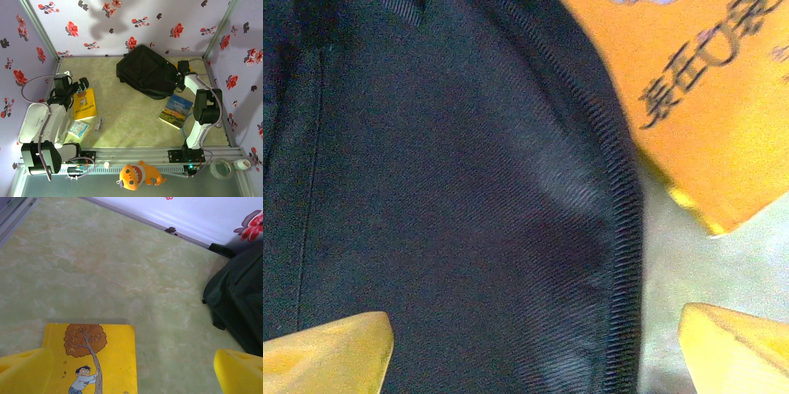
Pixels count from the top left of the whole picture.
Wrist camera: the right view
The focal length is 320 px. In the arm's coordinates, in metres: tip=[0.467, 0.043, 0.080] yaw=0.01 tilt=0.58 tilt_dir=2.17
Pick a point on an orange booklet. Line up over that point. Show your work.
Orange booklet: pixel (707, 107)
Spot straight below the gripper: (577, 280)
Gap right in the image ≈ 0.055 m
Gap up in the image ≈ 0.071 m
Image right, in the arm's axes = (cos(yaw), sin(yaw)) = (cos(0.01), sin(0.01)) = (1.000, 0.010)
Image up, in the arm's axes = (-sin(yaw), cos(yaw)) = (-0.010, 1.000)
Move = gap right × image right + gap up × image up = 0.055 × (1.000, 0.010) + 0.071 × (-0.010, 1.000) = (0.054, 0.072) m
New position = tip + move = (0.467, 0.043) + (0.054, 0.072) = (0.521, 0.115) m
Length of the move = √(0.054² + 0.072²) = 0.090 m
Lined up before moving (within 0.02 m)? 0.090 ≥ 0.02, so no
